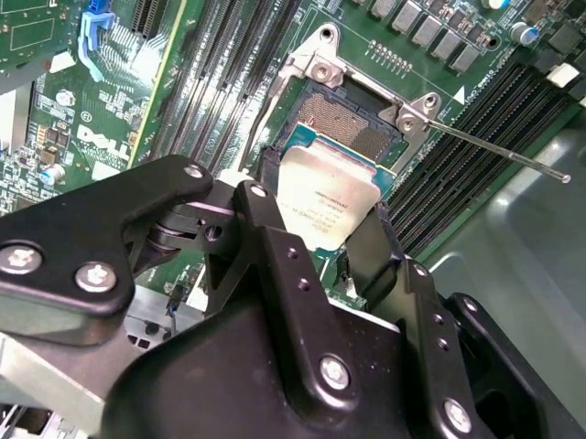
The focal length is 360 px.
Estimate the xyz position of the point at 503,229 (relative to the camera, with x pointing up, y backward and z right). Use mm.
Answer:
(-6, -183, 107)

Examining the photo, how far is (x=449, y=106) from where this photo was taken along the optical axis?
0.544 ft

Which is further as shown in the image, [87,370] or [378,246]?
[378,246]

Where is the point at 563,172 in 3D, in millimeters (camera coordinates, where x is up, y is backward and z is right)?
(21, -168, 127)

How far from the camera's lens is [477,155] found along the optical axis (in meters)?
0.178

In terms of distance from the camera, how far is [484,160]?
0.585 feet

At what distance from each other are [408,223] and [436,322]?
0.116 meters

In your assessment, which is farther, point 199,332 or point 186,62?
point 186,62

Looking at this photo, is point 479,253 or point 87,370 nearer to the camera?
point 87,370

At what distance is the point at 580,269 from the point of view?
0.141 meters

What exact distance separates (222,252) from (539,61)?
13.8 cm

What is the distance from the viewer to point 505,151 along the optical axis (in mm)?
123

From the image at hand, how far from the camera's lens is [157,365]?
0.056 meters

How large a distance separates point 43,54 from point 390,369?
150 millimetres

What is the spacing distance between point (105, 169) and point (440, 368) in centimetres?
18.2

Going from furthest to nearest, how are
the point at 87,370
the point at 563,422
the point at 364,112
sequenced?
1. the point at 364,112
2. the point at 563,422
3. the point at 87,370

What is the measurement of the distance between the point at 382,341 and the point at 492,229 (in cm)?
13.4

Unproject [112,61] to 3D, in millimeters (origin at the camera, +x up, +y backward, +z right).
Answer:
(69, -159, -80)

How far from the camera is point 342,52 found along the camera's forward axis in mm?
154

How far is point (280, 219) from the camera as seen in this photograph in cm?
10.3

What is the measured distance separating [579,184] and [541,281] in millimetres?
47

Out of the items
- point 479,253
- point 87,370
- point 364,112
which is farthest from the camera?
point 479,253

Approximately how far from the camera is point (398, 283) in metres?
0.116
